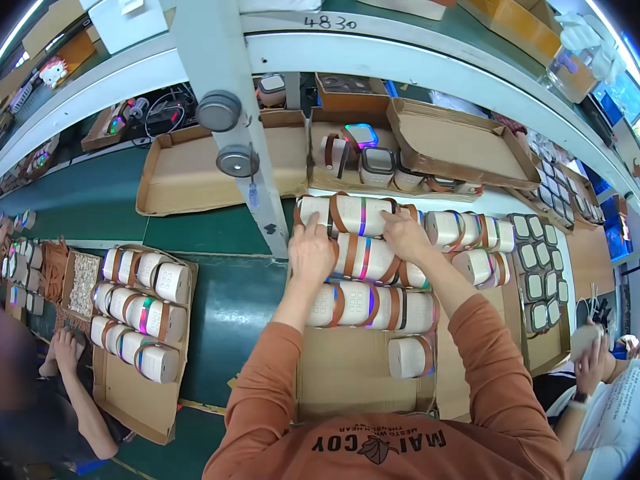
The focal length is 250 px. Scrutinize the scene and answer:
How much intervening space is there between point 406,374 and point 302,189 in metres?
0.47

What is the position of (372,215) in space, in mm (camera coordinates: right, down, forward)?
(113, -52, 519)

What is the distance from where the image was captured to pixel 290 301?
39.9 cm

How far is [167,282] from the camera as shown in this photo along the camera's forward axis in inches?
18.48

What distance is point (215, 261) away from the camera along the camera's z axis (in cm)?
57.4

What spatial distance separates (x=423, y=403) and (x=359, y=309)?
28.4 cm

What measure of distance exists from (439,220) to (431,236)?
18.2 cm

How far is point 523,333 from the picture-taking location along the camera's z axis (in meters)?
0.47

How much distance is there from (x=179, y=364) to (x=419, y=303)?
1.915ft

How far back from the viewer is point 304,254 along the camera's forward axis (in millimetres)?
421

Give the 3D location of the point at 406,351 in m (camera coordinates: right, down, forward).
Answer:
(0.170, 0.214, 0.422)

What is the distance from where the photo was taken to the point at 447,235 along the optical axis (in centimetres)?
57.5

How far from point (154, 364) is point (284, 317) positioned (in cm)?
34.7

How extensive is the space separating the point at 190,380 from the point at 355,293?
18.49 inches

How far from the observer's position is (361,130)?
2.060 feet

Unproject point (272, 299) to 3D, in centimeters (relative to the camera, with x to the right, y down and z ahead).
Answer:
(-11.3, 13.9, 55.9)

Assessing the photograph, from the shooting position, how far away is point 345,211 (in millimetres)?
519

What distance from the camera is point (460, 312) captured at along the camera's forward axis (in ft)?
1.02
